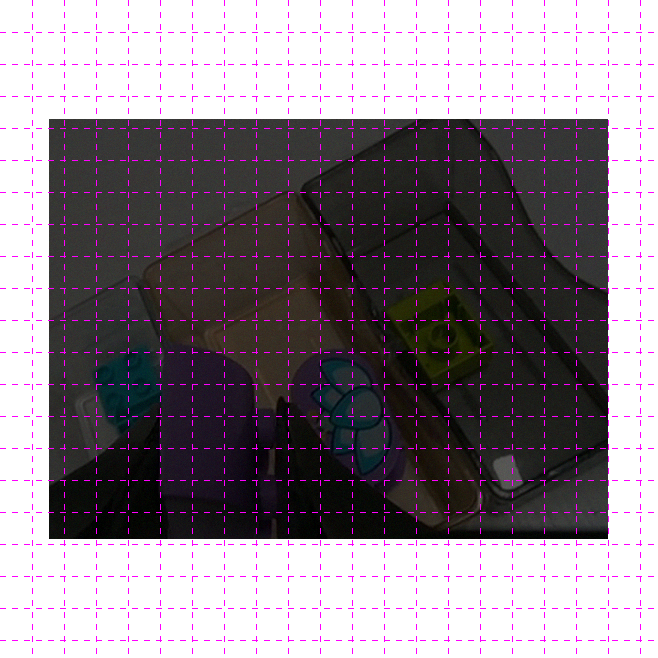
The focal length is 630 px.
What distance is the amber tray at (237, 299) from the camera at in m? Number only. 0.329
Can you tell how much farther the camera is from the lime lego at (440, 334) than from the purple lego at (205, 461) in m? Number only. 0.182
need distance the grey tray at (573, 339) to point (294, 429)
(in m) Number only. 0.208
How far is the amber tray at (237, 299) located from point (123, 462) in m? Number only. 0.232
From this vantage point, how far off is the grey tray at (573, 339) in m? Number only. 0.297
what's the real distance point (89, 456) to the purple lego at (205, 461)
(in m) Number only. 0.231
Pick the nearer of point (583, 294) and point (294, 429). point (294, 429)
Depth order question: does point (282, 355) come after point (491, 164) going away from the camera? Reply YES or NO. YES
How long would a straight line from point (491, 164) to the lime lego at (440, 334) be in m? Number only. 0.077
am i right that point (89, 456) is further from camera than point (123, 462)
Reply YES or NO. YES
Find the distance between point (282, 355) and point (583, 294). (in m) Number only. 0.142
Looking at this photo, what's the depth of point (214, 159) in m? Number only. 0.391
